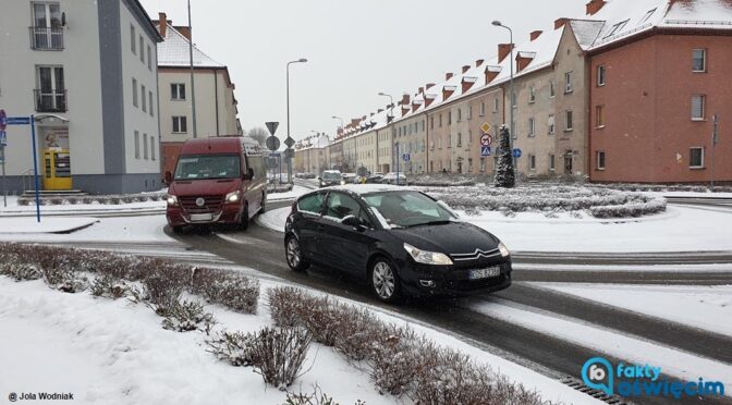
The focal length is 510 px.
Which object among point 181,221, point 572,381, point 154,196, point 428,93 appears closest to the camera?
point 572,381

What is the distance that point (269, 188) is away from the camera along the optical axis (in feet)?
113

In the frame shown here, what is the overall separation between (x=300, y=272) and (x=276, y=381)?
206 inches

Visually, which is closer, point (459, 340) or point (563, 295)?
point (459, 340)

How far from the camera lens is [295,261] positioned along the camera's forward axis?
28.4 feet

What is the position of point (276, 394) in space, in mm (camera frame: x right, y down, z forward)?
(-564, 1206, 3225)

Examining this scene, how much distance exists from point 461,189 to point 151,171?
830 inches

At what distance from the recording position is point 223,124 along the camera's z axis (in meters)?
52.3

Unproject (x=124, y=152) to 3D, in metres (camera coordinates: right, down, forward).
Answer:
(-12.70, -2.61, 27.06)

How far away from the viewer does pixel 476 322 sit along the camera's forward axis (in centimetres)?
576

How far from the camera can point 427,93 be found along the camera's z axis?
72.0 m

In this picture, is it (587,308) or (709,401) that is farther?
(587,308)

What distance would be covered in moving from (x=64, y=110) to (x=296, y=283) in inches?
951

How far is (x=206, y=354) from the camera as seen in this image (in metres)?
3.82

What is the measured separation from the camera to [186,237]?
42.5ft

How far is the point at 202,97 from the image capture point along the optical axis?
47406 mm

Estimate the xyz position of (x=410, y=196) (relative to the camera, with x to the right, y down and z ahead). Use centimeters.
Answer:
(68, -9, 788)

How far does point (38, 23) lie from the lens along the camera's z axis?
26156 millimetres

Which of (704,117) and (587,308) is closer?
(587,308)

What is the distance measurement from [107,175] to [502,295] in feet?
81.9

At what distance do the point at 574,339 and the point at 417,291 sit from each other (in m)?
1.79

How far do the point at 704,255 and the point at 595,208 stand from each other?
506 centimetres

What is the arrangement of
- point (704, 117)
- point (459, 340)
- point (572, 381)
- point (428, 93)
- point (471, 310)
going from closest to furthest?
point (572, 381)
point (459, 340)
point (471, 310)
point (704, 117)
point (428, 93)
